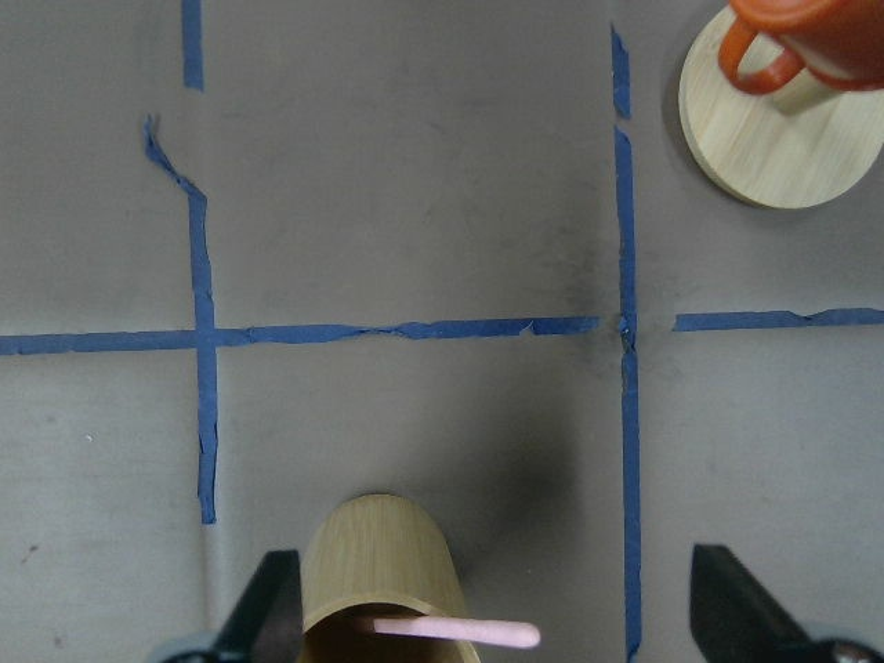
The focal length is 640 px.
For someone behind the camera facing the same way, is the round wooden stand located at (790, 148) on their left-hand side?

no

For a narrow frame that holds only half the photo, left or right, which half should go in so the part of the round wooden stand located at (790, 148) is excluded?

left

